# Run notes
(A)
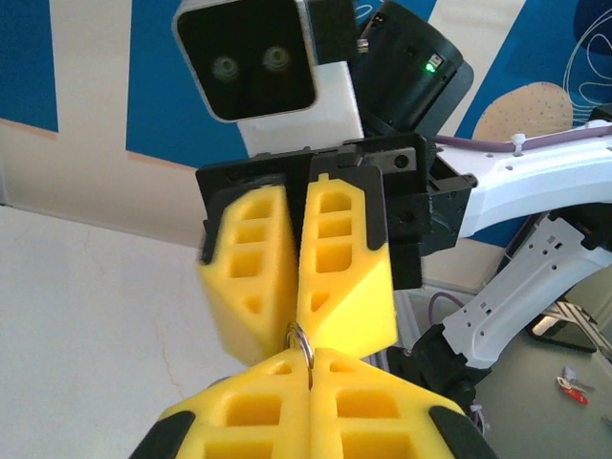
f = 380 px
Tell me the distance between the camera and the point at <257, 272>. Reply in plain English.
0.113 m, roughly.

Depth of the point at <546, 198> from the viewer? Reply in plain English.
0.308 m.

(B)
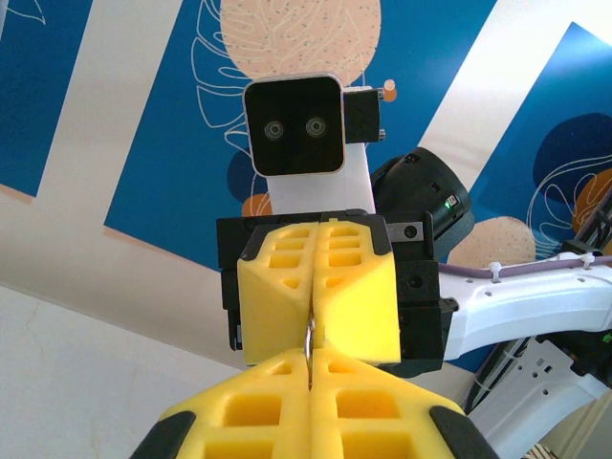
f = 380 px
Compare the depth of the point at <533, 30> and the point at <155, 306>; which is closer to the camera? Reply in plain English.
The nearer one is the point at <533, 30>.

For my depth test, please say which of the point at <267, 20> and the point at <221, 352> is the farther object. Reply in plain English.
It's the point at <221, 352>.

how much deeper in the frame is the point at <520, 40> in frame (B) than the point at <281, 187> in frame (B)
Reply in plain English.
0.399 m behind.

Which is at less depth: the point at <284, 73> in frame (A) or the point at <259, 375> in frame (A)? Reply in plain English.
the point at <259, 375> in frame (A)

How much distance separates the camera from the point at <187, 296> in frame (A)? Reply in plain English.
I'd say 0.599 m.

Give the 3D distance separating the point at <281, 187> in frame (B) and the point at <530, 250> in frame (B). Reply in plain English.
Roughly 0.671 m in a straight line.

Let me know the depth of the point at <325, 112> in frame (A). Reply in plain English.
Close to 0.150 m.

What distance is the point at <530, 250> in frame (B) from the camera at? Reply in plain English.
0.694 m.

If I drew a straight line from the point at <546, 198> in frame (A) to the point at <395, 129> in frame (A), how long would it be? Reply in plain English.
About 0.178 m.

